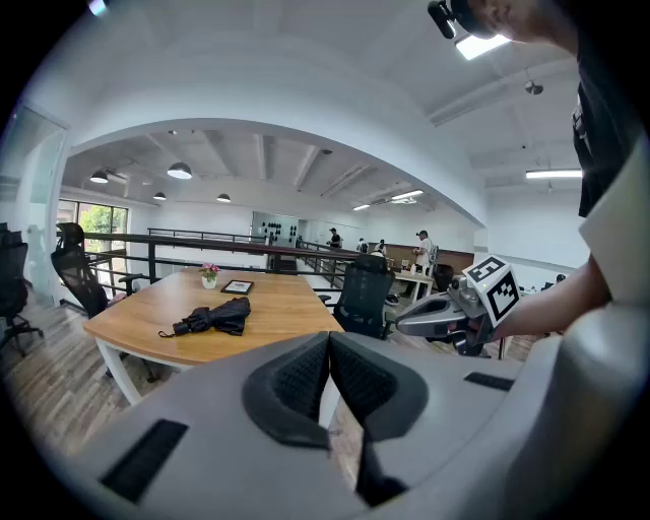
Of the two, the spot at (435, 205) and the umbrella at (210, 319), which is closest to the camera? Answer in JSON. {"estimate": "umbrella at (210, 319)"}
the depth at the spot at (412, 125), in meters? Answer in JSON. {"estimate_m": 1.7}
Could you estimate how far the spot at (255, 184) is from the camera, in meters? Answer in JSON. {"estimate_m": 4.9}
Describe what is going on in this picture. A gripper with grey and black jaws is in front of a wooden table in a bright, open indoor space with white walls, office chairs and a dark railing. On the table are a folded black umbrella, a small potted plant and a dark-framed item lying flat. A person stands close by on the right next to another gripper with a black-and-white marker on it, and a few other people are in the background.
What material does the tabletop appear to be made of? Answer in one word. Wood
depth of the spot at (455, 207)
Answer in meters. Answer in JSON. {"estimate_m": 2.3}
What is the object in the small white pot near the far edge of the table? A plant with pink flowers
